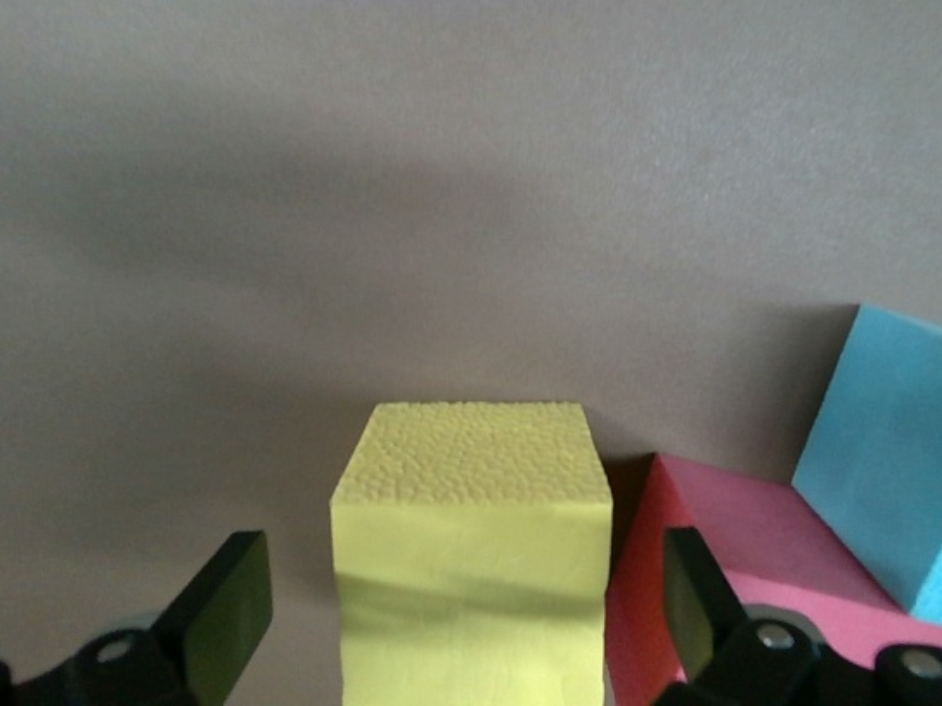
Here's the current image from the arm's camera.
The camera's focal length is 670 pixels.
- tool tip to the red block at pixel (735, 552): 6.3 centimetres
- left-right and up-down from the gripper's centerline to the blue block at pixel (941, 466): right 10.4 centimetres / up 2.4 centimetres
- the yellow block at pixel (471, 552) L-R distance from jaws: right 0.3 centimetres
